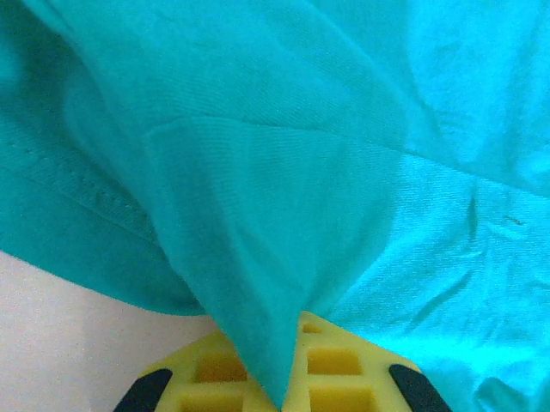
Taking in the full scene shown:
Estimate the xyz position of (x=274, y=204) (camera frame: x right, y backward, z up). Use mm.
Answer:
(0, -93, 0)

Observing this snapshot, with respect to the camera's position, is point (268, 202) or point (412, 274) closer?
point (268, 202)

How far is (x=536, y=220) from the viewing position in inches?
4.84

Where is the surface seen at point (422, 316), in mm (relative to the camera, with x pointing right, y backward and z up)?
(49, -112, -37)

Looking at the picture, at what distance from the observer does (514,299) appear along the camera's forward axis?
4.79 inches

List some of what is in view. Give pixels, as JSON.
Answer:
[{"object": "fabric", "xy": [258, 215]}]

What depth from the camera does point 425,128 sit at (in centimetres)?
11.3

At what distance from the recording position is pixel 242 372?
72mm

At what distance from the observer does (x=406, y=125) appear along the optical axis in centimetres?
11.0

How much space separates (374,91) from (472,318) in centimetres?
8.5

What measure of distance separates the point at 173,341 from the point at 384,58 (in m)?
0.108

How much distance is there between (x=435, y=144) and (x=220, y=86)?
0.242 feet

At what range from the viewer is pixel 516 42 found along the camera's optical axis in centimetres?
12.3

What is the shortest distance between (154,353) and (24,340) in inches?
1.27

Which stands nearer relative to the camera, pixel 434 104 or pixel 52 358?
pixel 52 358

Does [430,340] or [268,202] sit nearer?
[268,202]

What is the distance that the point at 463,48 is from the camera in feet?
0.389

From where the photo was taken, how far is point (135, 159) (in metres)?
0.081
